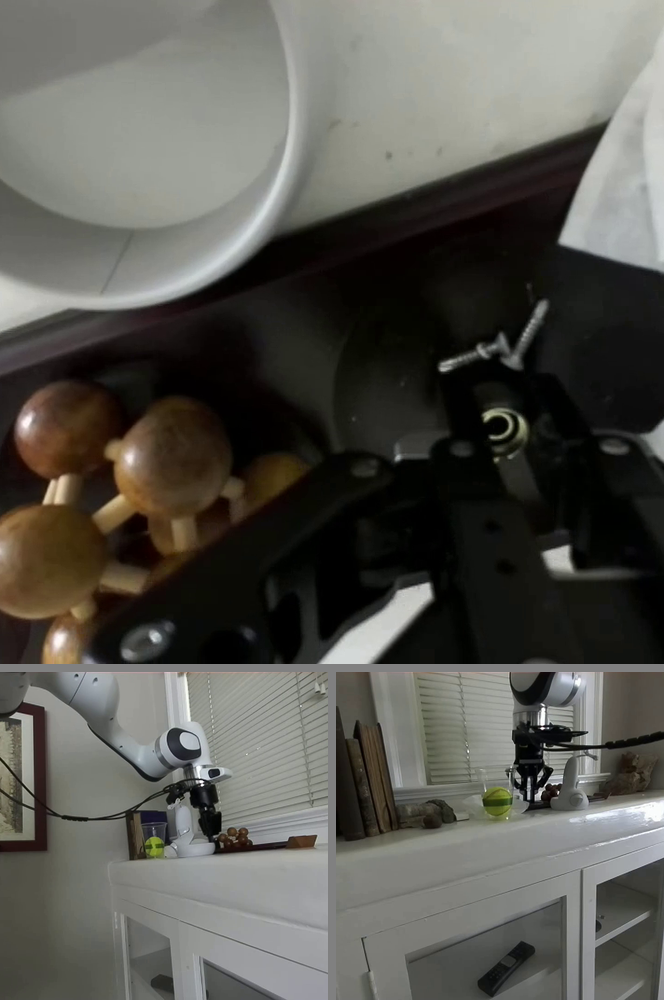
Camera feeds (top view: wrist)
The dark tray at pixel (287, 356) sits 16.9 cm from the camera.
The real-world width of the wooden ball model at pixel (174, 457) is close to 2.4 cm.
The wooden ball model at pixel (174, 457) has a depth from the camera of 13.9 cm.
